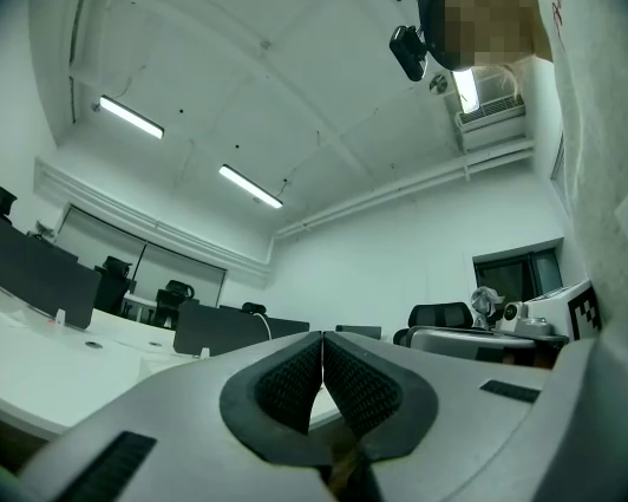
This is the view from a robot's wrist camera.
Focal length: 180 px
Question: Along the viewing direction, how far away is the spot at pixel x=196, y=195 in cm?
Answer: The spot at pixel x=196, y=195 has a depth from the camera of 328 centimeters.

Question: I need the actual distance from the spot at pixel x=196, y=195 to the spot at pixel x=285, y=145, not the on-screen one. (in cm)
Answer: The direct distance between the spot at pixel x=196, y=195 and the spot at pixel x=285, y=145 works out to 217 centimeters.

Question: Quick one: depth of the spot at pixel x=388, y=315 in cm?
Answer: The camera sees the spot at pixel x=388, y=315 at a depth of 215 centimeters.

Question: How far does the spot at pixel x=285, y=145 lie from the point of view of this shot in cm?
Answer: The distance between the camera and the spot at pixel x=285, y=145 comes out to 257 centimeters.

